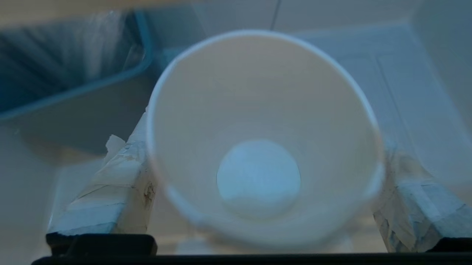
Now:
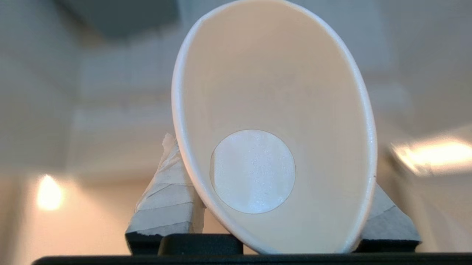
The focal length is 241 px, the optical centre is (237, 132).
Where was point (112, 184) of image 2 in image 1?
out of view
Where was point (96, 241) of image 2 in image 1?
out of view
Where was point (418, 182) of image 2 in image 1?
out of view
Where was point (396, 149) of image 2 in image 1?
out of view
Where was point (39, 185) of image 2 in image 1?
out of view
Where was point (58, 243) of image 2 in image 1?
out of view
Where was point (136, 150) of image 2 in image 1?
out of view
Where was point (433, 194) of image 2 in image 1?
out of view
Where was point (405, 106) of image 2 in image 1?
out of view
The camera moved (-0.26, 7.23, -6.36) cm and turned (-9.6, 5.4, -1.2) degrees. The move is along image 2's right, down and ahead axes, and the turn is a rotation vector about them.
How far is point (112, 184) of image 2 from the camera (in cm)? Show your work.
Same point in image 1: out of view, so can't triangulate
Estimated depth ≈ 25.6 cm
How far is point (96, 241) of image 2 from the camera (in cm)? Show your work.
Same point in image 1: out of view, so can't triangulate
Estimated depth ≈ 24.4 cm
